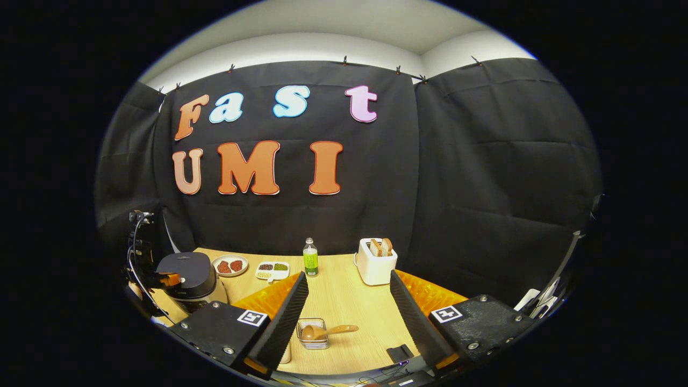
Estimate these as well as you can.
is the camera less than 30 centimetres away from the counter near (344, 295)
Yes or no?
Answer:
No
